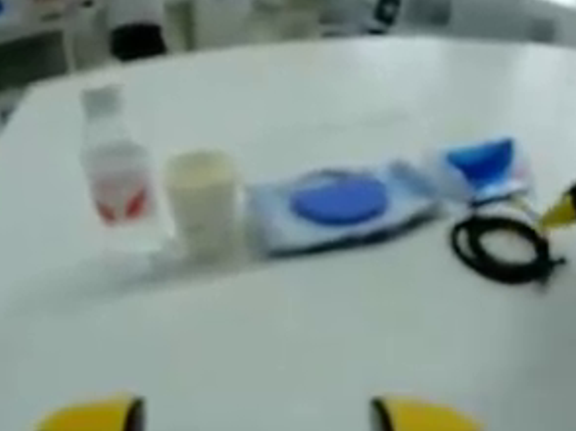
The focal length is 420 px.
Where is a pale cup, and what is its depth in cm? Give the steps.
Location: (204, 204)
Edges: (172, 209), (241, 203)
Apparent size = √((241 − 172)² + (209 − 203)²) = 69 px
True size ≈ 6.2 cm
Distance = focal length × true size / apparent size = 420 × 6.2 / 69 = 37.7 cm
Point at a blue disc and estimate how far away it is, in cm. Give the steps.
Location: (343, 200)
Edges: (290, 200), (386, 200)
Apparent size = 386 − 290 = 96 px
True size ≈ 10.3 cm
Distance = focal length × true size / apparent size = 420 × 10.3 / 96 = 45.1 cm
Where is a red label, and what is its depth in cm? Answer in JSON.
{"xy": [116, 185], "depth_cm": 31.6}
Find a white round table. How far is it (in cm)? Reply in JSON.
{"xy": [257, 339], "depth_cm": 30.9}
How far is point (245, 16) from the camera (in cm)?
293.0
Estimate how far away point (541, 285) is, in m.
0.329
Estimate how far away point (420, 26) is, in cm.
206.8
